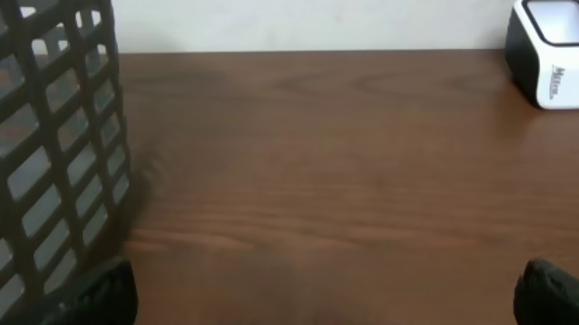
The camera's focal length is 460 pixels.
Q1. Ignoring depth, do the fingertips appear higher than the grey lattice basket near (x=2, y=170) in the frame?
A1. no

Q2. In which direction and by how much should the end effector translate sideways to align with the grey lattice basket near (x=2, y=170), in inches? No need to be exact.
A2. left: 5 inches

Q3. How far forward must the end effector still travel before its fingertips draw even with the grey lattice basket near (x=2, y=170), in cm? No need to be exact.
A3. 9 centimetres

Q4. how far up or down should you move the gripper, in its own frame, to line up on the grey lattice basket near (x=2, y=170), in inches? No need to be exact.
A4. down: 1 inch

